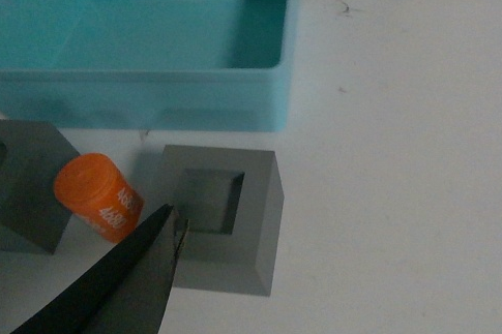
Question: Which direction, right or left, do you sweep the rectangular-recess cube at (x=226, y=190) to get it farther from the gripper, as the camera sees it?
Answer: left

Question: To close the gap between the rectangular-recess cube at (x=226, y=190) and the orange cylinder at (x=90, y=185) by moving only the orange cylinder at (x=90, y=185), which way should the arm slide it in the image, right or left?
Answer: right

